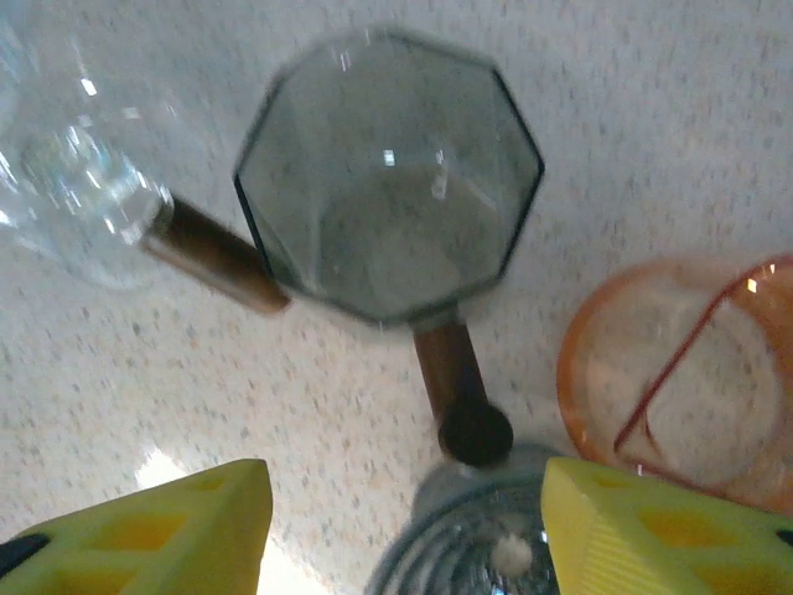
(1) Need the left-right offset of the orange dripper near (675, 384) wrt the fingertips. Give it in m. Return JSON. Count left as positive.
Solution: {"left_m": -0.117}
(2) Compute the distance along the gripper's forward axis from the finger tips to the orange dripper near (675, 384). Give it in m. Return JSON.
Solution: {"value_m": 0.102}
